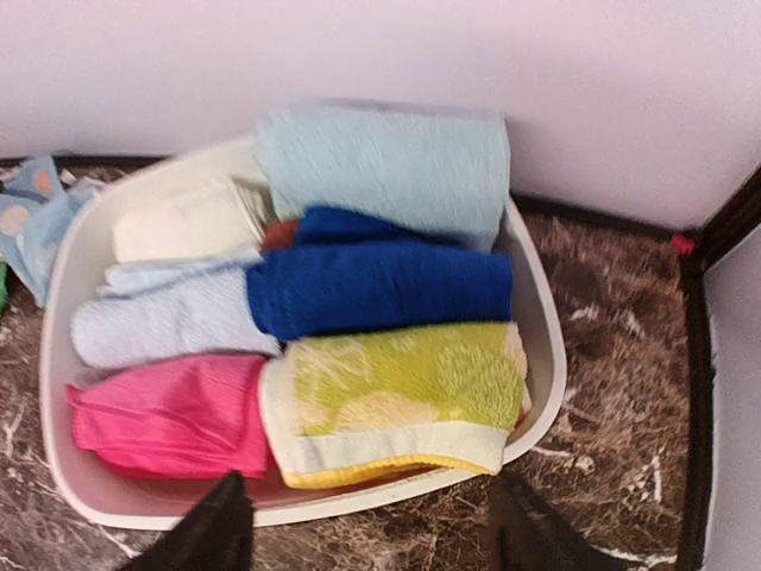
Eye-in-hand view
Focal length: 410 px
In a horizontally flipped print of this photo, which half, right or left, should you tell a friend to check for the part of the white tub at 112,500? right
If a hand at the photo's centre retreats from the white tub at 112,500, does it go left or right? right
